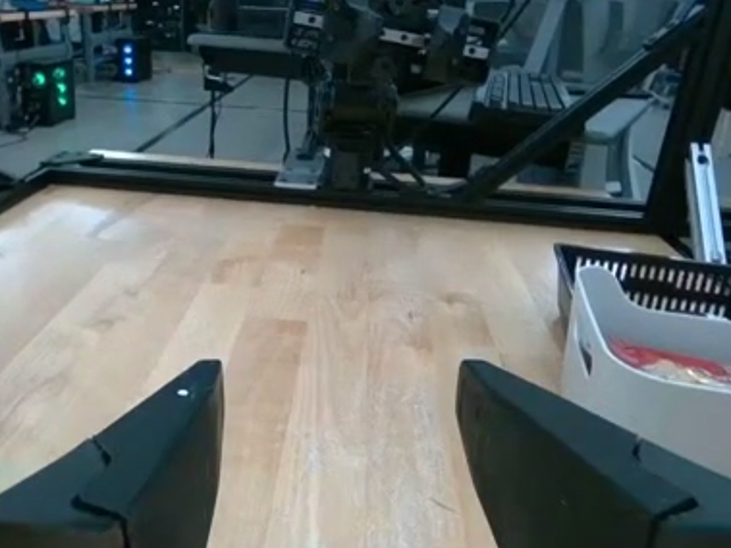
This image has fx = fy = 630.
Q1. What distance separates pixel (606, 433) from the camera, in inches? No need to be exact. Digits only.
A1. 3

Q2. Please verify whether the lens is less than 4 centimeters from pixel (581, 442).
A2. No.

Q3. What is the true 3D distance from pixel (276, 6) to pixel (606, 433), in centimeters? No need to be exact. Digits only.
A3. 123

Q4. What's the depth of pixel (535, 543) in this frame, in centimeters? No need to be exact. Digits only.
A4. 8

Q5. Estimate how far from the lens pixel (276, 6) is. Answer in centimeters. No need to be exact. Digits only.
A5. 118

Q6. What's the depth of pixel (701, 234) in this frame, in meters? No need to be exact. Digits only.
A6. 0.67

